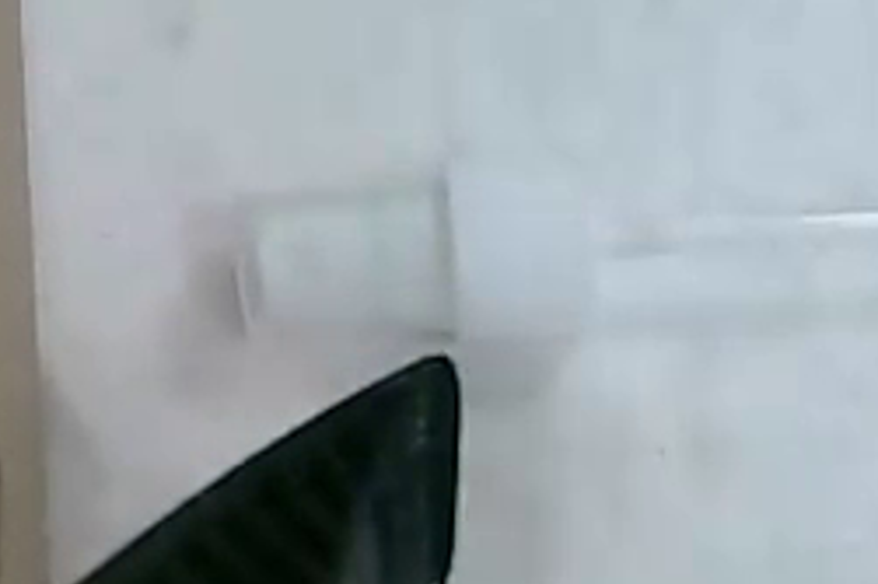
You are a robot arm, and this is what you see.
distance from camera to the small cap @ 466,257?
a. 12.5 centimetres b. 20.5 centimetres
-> b
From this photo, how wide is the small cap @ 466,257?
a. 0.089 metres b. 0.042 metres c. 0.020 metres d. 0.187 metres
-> c
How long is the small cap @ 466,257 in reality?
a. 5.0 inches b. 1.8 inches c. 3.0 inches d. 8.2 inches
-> b
